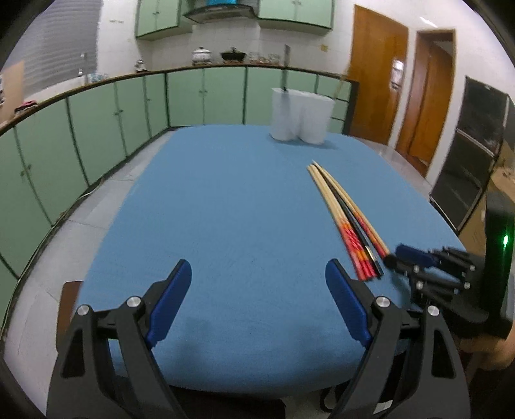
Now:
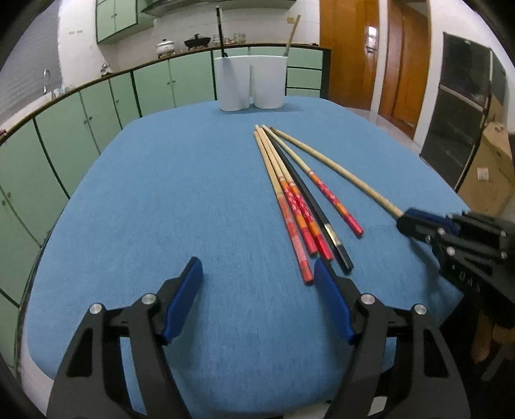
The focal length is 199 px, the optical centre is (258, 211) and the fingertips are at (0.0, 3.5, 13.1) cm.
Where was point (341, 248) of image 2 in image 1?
[374, 262]
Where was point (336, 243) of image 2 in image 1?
[371, 259]
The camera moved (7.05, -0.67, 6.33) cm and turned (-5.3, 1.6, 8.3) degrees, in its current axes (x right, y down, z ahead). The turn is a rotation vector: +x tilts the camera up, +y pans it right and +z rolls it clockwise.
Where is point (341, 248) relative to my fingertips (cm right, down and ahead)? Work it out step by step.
Match in image 1: (374, 262)
Lens distortion: too large to triangulate
Depth ≈ 13.0 cm
Right of the camera ≈ 5.8 cm
Down from the camera ≈ 2.6 cm
Offset = (right, down, depth) − fingertips = (5.8, 2.6, 13.0) − (0.0, 3.5, 13.1) = (5.8, -0.9, -0.1) cm
Would the fingertips close on that exact spot? no
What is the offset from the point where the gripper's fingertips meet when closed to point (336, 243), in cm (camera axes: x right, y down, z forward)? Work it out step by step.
Match in image 1: (371, 259)
Lens distortion: too large to triangulate
Depth ≈ 13.3 cm
Right of the camera ≈ 5.5 cm
Down from the camera ≈ 2.3 cm
Offset = (right, down, depth) − fingertips = (5.5, 2.3, 13.3) − (0.0, 3.5, 13.1) = (5.5, -1.2, 0.2) cm
Would the fingertips close on that exact spot? no
